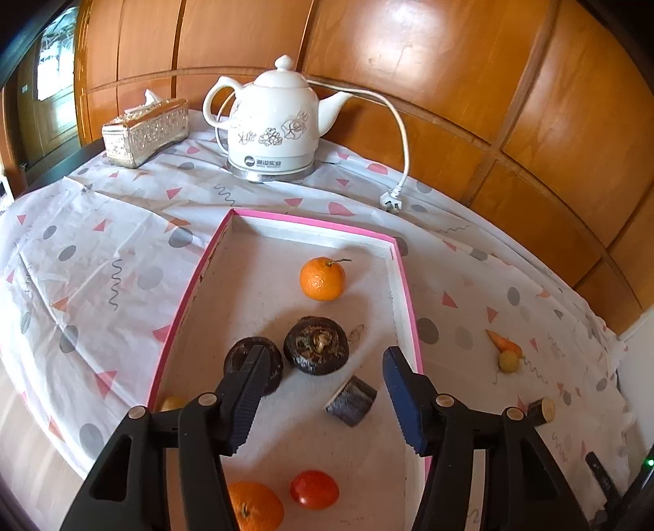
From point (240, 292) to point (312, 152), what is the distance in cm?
26.5

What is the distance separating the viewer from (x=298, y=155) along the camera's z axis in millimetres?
338

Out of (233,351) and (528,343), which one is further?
(528,343)

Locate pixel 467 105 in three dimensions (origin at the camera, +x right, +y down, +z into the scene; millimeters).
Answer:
(235, -295, 285)

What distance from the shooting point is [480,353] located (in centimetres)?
23.9

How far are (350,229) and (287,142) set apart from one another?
0.543 ft

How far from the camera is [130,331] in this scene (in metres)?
0.169

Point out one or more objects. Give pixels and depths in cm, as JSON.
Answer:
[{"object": "pink-rimmed tray", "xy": [403, 278], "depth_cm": 23.5}, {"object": "orange", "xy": [323, 279], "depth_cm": 21.1}, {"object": "red tomato", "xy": [315, 489], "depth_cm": 11.3}]

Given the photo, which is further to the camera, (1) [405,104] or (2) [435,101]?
(1) [405,104]

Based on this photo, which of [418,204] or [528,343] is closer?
[528,343]

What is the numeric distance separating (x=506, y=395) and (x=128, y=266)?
17.44 inches

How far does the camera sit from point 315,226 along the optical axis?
0.265 metres

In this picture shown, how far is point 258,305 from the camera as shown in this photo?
21.4cm

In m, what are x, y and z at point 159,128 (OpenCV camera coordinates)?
(-0.318, -0.300, 0.333)

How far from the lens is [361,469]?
144 millimetres

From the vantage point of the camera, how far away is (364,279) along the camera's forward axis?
25.9 cm

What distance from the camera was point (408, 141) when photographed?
1.231 ft

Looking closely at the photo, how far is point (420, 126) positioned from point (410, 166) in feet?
0.273
